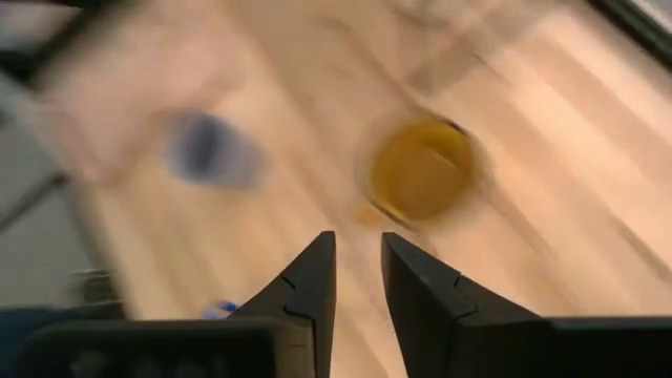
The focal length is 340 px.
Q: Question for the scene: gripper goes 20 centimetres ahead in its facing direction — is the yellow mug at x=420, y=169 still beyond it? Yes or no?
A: Yes.
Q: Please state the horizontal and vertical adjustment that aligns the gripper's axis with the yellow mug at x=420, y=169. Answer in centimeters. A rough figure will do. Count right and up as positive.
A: 9, -7
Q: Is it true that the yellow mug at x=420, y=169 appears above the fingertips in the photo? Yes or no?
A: Yes.
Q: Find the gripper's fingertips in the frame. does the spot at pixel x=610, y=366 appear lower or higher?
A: Lower.
